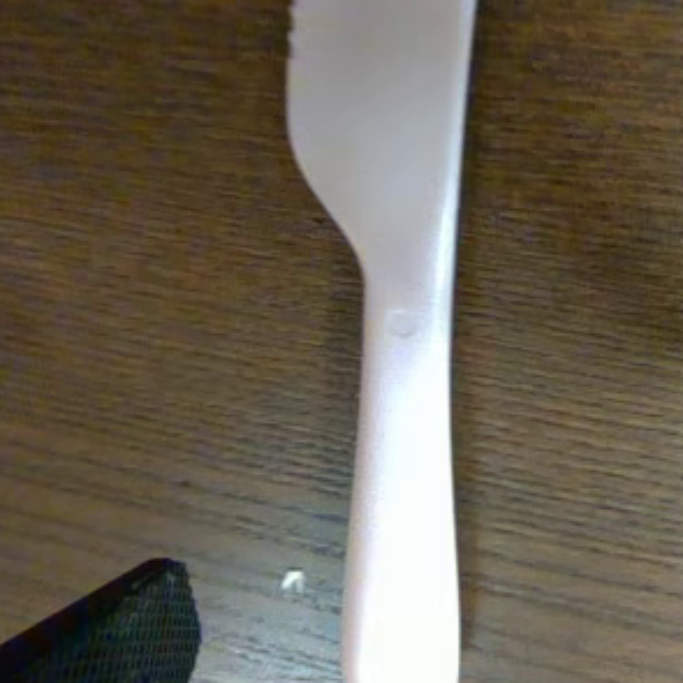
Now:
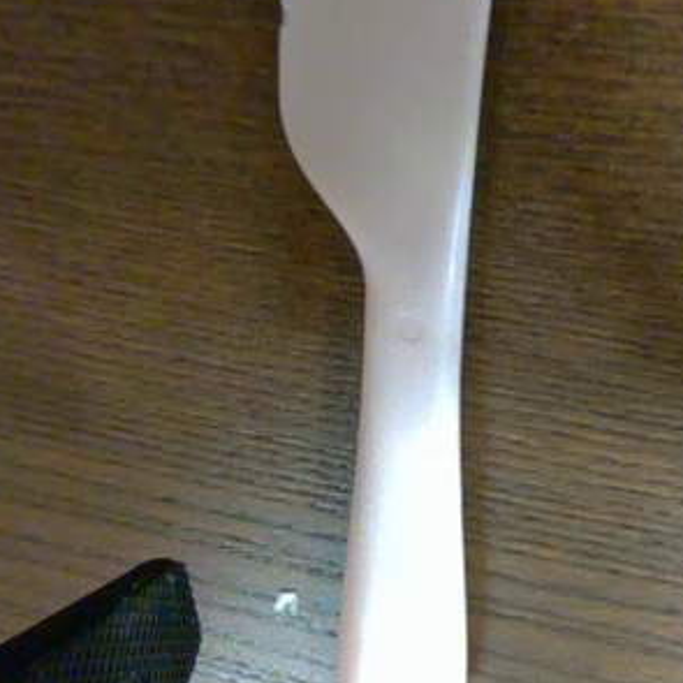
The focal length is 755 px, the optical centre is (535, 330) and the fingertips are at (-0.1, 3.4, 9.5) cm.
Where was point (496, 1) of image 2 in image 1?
[477, 35]
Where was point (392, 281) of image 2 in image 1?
[388, 283]
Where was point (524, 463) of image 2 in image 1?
[510, 448]
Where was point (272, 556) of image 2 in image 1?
[280, 537]
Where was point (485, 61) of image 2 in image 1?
[468, 87]
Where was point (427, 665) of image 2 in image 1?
[423, 644]
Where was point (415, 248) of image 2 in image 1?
[408, 254]
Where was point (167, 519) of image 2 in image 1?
[184, 502]
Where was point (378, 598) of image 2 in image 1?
[377, 582]
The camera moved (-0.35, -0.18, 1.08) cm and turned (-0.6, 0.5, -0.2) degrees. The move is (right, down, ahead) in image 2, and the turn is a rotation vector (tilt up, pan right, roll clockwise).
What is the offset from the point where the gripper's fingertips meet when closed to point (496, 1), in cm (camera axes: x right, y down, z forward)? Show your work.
Match in image 1: (477, 35)
Lens distortion: small
Corrected for the turn = (477, 35) rotated by (0.6, -0.5, 0.2) degrees = (471, 25)
Parallax in x = 471 − 496 = -25 px
Pixels from centre = 471 − 535 = -64 px
Depth = (focal length × move right − pixels from centre × move ahead) / parallax = (755 × (-0.35) − (-64) × 1.08) / (-25) = (-264.25 − (-69.12)) / (-25) = -195.13 / (-25) = 7.8 cm
Right of the camera = (x − centre x) × depth / focal length = (496 − 535) × 7.8 / 755 = -0.4 cm
Down from the camera = (y − centre y) × depth / focal length = (1 − 330) × 7.8 / 755 = -3.4 cm
Offset = (right, down, depth) − fingertips = (-0.4, -3.4, 7.8) − (-0.1, 3.4, 9.5) = (-0.3, -6.8, -1.7) cm
Would the fingertips close on that exact spot? no
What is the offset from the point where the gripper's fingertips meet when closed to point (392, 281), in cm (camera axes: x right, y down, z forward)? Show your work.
Match in image 1: (388, 283)
Lens distortion: small
Corrected for the turn = (388, 283) rotated by (0.6, -0.5, 0.2) degrees = (381, 274)
Parallax in x = 381 − 392 = -11 px
Pixels from centre = 381 − 535 = -154 px
Depth = (focal length × move right − pixels from centre × move ahead) / parallax = (755 × (-0.35) − (-154) × 1.08) / (-11) = (-264.25 − (-166.32)) / (-11) = -97.93 / (-11) = 8.9 cm
Right of the camera = (x − centre x) × depth / focal length = (392 − 535) × 8.9 / 755 = -1.7 cm
Down from the camera = (y − centre y) × depth / focal length = (281 − 330) × 8.9 / 755 = -0.6 cm
Offset = (right, down, depth) − fingertips = (-1.7, -0.6, 8.9) − (-0.1, 3.4, 9.5) = (-1.6, -4.0, -0.6) cm
Would the fingertips close on that exact spot? no
